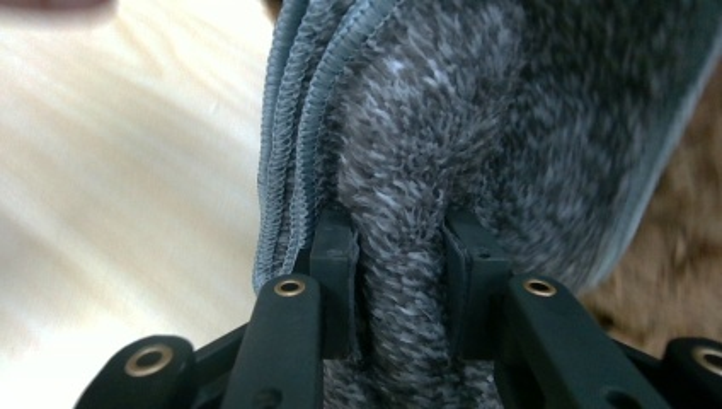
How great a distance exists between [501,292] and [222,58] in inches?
8.99

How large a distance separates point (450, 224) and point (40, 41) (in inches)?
10.94

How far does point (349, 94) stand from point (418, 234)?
0.113 feet

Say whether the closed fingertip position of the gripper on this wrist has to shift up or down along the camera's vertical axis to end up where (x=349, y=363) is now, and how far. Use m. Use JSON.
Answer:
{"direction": "down", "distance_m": 0.030}

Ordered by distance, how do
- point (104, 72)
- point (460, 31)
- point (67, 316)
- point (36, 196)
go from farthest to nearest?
point (104, 72) → point (36, 196) → point (67, 316) → point (460, 31)

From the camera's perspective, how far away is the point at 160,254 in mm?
176

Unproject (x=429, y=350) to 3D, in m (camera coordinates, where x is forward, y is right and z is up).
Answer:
(0.081, 0.015, -0.032)

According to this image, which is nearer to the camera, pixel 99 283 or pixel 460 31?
pixel 460 31

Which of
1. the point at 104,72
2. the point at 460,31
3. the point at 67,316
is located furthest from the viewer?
the point at 104,72

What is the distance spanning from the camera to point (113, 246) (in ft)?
0.573

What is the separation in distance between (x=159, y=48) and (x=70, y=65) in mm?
50

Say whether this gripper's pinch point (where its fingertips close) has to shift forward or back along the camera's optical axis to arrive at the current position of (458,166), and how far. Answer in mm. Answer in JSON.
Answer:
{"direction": "back", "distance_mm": 25}

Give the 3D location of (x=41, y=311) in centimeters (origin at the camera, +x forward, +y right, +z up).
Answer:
(15.9, -13.8, -4.6)

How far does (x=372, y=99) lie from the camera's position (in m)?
0.079

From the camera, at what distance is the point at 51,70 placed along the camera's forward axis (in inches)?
8.51

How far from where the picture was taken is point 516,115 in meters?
0.093

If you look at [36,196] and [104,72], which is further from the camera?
[104,72]

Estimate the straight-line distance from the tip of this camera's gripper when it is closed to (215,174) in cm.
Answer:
12.4

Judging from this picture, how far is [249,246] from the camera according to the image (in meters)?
0.182

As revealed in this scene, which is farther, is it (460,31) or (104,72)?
(104,72)

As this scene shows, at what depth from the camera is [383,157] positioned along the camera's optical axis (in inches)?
3.18

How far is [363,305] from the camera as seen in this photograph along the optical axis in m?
0.085

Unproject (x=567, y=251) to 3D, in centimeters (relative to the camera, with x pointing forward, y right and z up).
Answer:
(9.7, 5.5, -1.2)

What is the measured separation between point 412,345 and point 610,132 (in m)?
0.069

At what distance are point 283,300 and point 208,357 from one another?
0.015 m

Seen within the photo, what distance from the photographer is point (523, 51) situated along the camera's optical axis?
85mm

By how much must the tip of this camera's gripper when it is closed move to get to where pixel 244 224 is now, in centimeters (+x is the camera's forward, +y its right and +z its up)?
(7.5, -6.8, -0.4)
